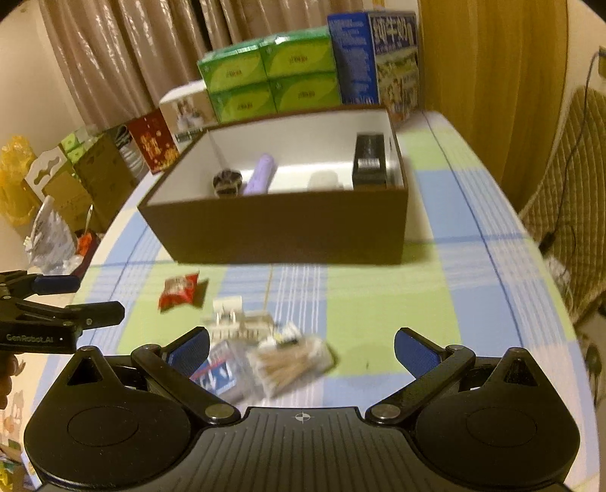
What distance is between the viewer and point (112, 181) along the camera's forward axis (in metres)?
1.11

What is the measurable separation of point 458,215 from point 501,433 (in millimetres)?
396

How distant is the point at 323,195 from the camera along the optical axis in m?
0.27

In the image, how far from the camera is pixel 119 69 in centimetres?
107.2

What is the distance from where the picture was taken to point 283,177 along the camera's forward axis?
50.5cm

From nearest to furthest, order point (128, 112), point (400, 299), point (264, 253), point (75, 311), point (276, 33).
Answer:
1. point (75, 311)
2. point (400, 299)
3. point (264, 253)
4. point (276, 33)
5. point (128, 112)

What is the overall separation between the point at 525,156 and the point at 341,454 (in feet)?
3.33

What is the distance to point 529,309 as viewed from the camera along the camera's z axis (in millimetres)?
254

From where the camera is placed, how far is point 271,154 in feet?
1.67

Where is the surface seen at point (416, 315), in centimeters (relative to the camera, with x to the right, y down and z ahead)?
(12.5, 5.8, 29.0)

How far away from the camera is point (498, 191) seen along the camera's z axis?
15.17 inches

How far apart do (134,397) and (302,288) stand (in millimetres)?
293

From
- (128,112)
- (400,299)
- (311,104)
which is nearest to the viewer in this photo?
(400,299)

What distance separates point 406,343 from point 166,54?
5.629ft

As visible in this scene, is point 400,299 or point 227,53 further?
point 227,53

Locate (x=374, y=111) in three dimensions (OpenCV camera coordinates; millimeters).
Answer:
(118, -247, 407)

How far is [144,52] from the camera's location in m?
1.04

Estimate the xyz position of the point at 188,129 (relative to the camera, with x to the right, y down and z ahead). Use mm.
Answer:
(-261, -303, 560)

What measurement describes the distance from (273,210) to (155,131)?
1.600 ft

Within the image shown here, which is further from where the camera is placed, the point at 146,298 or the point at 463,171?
the point at 463,171

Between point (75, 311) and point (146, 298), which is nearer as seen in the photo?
point (75, 311)

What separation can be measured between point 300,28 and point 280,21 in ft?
0.35

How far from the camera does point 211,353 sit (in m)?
0.27
